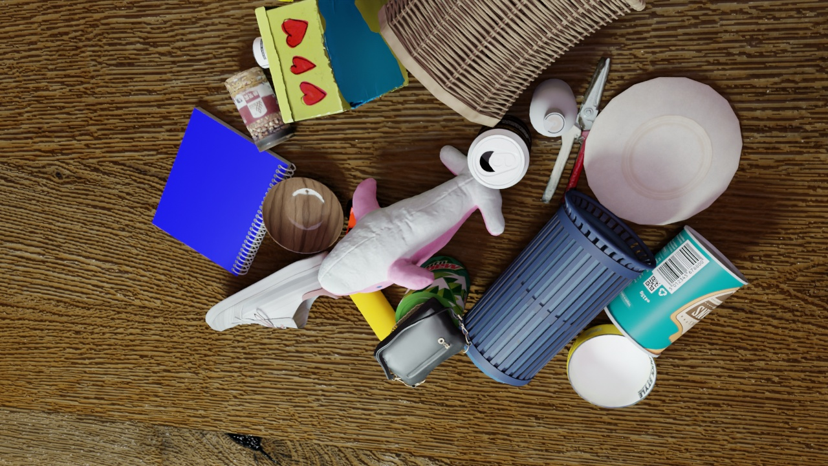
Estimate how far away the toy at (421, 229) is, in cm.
80.2
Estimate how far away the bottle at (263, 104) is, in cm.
82.4
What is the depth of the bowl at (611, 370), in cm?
83.3
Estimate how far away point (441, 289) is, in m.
0.774
